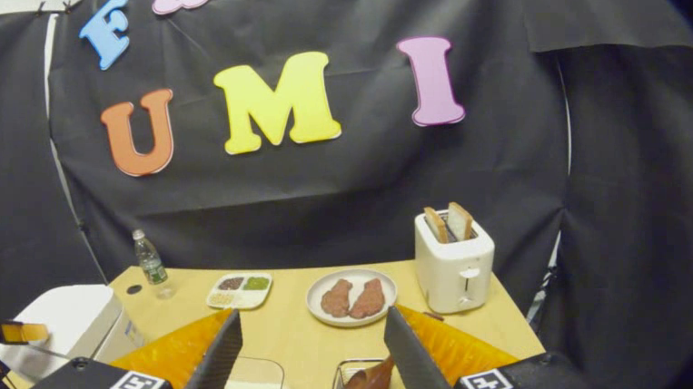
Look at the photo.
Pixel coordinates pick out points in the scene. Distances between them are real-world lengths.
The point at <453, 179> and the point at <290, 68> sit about 59 centimeters from each other.
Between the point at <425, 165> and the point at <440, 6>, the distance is 59 centimeters.
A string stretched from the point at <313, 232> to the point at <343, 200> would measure 14 centimeters.
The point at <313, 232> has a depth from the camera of 85 centimeters.
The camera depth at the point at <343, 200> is 83 centimeters.
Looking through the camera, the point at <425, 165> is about 81 centimeters away.
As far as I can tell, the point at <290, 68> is 76 centimeters from the camera.
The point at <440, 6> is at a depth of 71 centimeters.
